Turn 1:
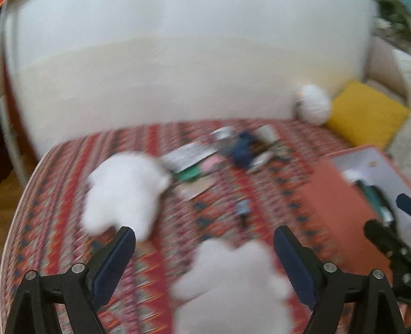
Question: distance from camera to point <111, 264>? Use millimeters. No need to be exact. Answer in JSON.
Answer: {"answer_mm": 63}

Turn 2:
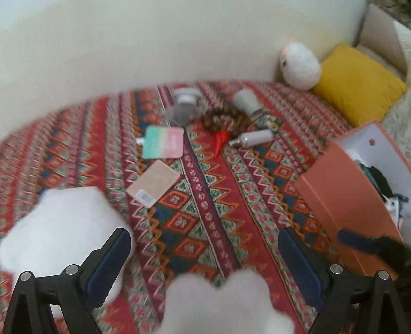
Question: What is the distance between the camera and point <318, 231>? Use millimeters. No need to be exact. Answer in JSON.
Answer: {"answer_mm": 201}

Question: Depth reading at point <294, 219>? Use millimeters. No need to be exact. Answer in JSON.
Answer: {"answer_mm": 211}

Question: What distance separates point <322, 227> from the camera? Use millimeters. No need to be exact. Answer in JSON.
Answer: {"answer_mm": 204}

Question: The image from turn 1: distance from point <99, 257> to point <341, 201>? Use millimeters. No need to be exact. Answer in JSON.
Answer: {"answer_mm": 366}

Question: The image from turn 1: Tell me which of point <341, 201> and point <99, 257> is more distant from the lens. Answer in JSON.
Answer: {"answer": "point <341, 201>"}

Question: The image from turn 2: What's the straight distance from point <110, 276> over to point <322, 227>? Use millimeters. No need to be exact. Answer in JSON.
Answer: {"answer_mm": 287}

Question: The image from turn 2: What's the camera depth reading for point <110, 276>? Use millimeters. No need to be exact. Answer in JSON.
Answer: {"answer_mm": 59}

